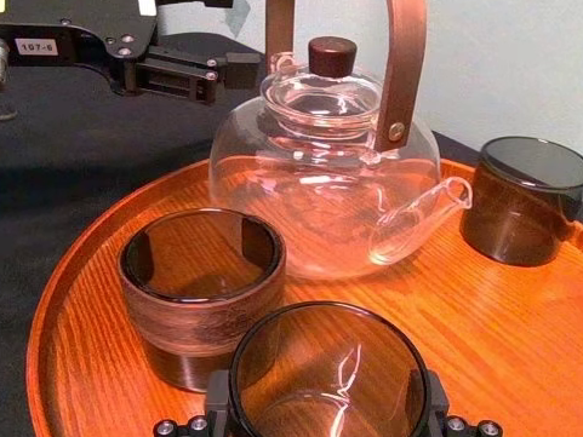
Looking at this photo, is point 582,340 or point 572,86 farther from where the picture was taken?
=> point 572,86
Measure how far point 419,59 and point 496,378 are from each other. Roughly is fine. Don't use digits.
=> six inches
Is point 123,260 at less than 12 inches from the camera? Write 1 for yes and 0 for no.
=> 1
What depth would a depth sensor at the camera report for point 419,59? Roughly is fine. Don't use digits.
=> eight inches
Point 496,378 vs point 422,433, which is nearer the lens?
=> point 422,433
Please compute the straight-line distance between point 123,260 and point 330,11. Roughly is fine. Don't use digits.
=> seventeen inches
